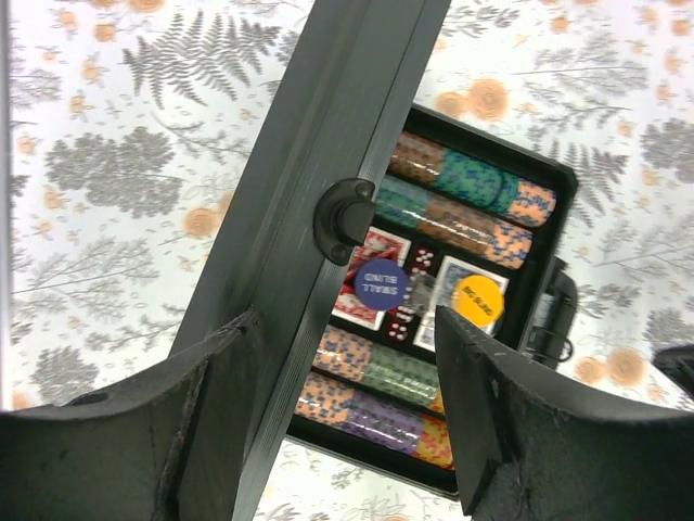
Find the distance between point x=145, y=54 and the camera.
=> That's 0.420 m.
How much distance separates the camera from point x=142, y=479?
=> Around 0.064 m.
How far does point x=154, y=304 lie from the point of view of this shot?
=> Maybe 0.407 m.
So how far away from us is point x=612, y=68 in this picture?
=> Maybe 0.456 m.
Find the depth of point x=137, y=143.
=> Somewhere near 0.415 m.
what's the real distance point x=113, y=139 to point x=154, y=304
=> 0.167 m
